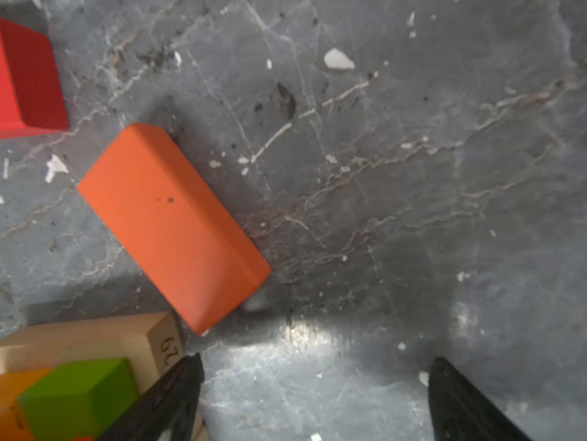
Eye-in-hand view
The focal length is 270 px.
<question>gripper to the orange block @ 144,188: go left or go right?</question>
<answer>left</answer>
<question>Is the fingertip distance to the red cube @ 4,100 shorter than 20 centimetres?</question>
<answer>yes</answer>
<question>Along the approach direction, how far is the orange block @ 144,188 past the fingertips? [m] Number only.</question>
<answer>0.016</answer>
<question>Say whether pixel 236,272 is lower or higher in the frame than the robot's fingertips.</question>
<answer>higher</answer>
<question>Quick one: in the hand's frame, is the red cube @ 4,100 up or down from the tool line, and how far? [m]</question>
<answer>up by 0.080</answer>
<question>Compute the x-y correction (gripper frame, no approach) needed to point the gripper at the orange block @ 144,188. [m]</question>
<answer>left by 0.050 and up by 0.057</answer>
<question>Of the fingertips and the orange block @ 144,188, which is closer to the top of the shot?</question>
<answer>the orange block @ 144,188</answer>
